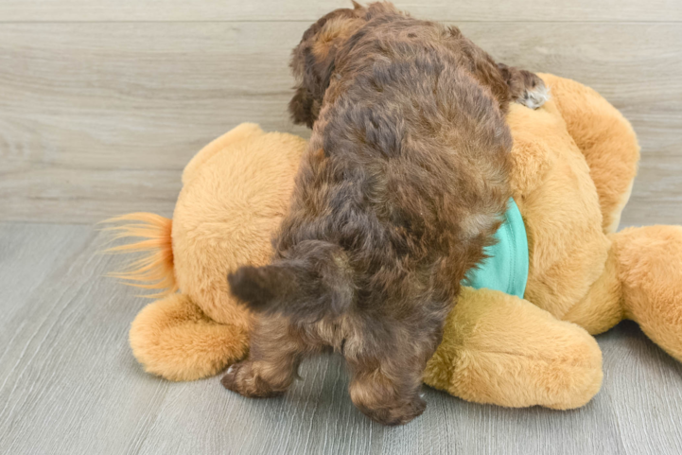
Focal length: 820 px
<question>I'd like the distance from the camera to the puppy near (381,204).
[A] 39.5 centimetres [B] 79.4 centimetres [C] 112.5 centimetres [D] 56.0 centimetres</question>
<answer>D</answer>
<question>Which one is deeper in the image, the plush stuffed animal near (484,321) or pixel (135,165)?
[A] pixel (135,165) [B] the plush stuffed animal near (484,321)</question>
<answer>A</answer>
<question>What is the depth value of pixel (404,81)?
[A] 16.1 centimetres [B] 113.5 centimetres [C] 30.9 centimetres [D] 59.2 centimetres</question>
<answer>D</answer>
